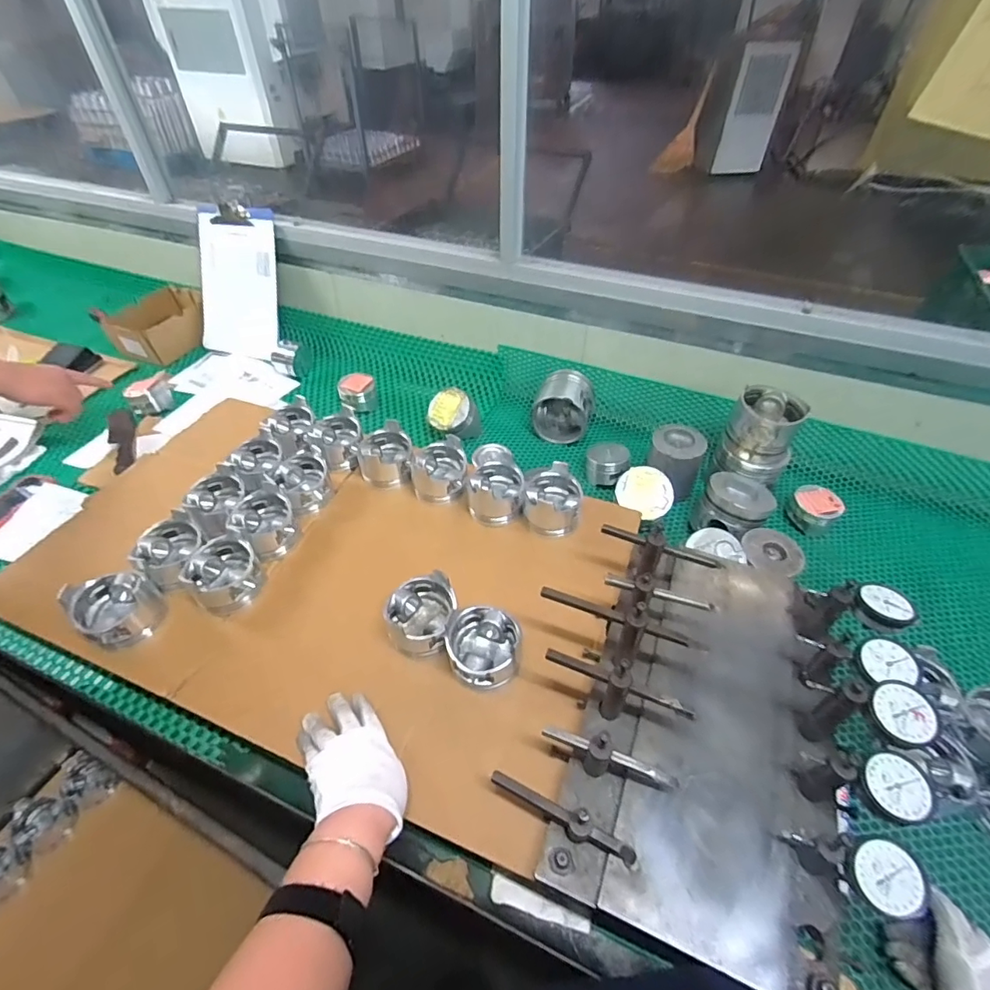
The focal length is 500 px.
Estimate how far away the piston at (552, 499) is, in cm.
75.8
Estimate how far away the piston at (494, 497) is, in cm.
78.7
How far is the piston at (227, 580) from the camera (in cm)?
67.6
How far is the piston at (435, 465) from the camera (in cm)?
80.9
